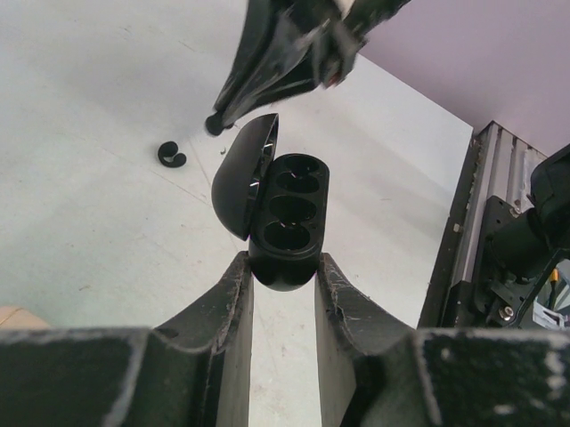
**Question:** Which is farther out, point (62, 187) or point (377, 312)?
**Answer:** Point (62, 187).

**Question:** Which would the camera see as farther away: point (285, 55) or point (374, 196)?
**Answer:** Point (374, 196).

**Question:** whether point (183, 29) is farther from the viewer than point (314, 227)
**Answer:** Yes.

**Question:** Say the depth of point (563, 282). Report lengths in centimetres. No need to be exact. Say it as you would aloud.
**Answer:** Forty-five centimetres.

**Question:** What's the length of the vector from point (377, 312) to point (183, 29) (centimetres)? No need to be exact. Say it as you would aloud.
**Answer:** Fifty-one centimetres.

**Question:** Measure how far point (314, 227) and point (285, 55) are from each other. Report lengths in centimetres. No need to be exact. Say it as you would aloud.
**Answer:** Fifteen centimetres.

